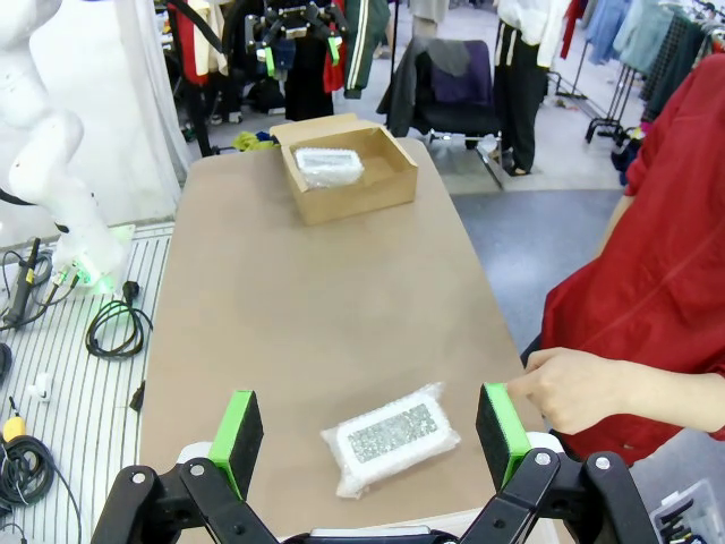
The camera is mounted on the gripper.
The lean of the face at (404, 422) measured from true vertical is 90 degrees.
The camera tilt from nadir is 41 degrees.
